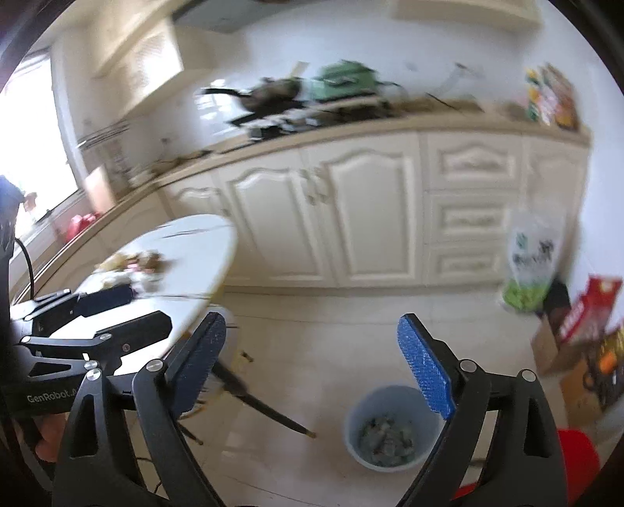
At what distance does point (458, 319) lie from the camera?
888 mm

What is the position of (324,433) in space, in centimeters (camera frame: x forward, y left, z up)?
(65.1, -4.7, -61.3)

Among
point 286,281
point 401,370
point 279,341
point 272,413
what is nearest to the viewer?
point 272,413

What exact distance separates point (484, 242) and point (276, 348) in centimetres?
98.8

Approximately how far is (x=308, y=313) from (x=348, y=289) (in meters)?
0.23

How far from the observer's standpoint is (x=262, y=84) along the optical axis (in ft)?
2.64

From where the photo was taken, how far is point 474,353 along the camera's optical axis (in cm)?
73.4

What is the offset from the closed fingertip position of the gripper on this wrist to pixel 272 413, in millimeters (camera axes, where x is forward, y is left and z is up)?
(384, 98, -375)

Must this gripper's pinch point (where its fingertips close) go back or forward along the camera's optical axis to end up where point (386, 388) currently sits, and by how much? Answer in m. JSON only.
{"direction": "forward", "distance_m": 0.401}

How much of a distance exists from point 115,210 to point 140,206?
0.15 metres

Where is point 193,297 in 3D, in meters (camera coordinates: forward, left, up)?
(0.290, 0.154, -0.059)

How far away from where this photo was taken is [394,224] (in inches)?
33.61

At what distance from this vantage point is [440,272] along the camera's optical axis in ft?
3.04

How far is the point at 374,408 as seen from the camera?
571mm

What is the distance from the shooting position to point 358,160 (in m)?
0.74

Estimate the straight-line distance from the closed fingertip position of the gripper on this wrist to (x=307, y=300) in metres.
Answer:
1.11

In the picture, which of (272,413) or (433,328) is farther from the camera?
(433,328)

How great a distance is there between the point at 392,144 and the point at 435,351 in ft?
2.42

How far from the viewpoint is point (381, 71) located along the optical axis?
93.4 cm

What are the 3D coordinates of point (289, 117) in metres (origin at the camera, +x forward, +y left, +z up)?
(0.812, 0.079, 0.510)

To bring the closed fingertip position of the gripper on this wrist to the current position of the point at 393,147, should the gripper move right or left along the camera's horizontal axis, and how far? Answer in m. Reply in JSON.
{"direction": "right", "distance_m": 0.264}

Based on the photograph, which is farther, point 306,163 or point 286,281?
point 286,281

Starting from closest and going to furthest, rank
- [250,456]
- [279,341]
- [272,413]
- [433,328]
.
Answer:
[272,413] < [250,456] < [433,328] < [279,341]

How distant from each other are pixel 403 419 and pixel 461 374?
742 mm

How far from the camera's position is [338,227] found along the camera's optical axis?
3.049 ft

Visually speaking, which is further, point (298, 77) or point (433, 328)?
point (433, 328)

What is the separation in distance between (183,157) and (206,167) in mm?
862
